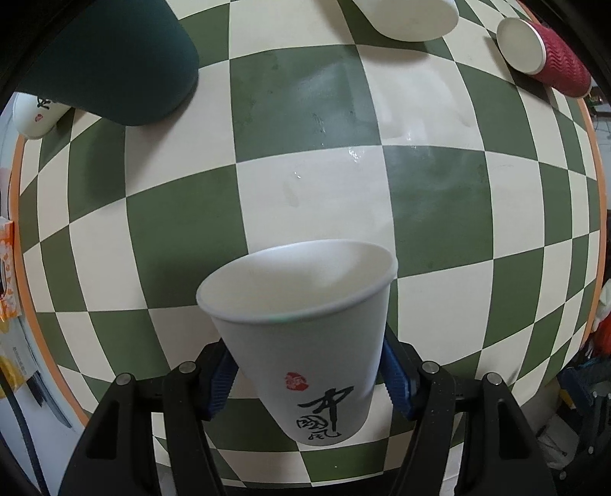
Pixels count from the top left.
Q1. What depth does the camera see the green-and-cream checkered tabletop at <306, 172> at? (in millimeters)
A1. 126

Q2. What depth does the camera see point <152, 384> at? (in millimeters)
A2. 66

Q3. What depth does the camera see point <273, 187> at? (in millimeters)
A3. 128

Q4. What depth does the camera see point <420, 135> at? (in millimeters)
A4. 121

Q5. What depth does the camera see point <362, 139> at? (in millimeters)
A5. 122

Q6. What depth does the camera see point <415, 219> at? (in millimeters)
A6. 132

